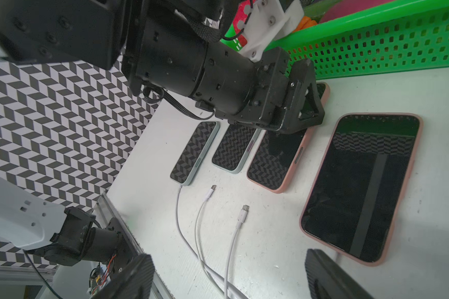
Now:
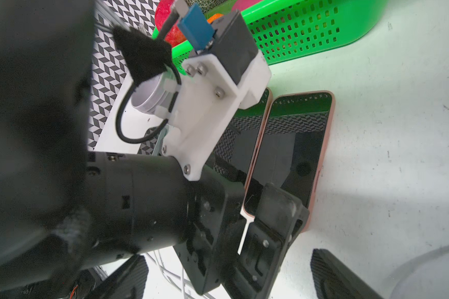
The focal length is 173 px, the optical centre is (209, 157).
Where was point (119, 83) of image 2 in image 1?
hidden
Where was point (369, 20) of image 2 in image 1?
out of view
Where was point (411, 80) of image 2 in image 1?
out of view
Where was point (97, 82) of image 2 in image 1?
hidden
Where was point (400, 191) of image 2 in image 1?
out of view
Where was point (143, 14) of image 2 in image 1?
hidden
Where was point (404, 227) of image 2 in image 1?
out of view
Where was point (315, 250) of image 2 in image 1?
on the gripper
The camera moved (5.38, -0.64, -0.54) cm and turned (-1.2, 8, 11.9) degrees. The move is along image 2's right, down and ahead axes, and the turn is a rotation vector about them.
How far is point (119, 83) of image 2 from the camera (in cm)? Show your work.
Same point in image 1: hidden, so can't triangulate
Depth ≈ 66.5 cm
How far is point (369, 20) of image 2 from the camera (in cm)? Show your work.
Same point in image 1: out of view, so can't triangulate
Depth ≈ 17.8 cm
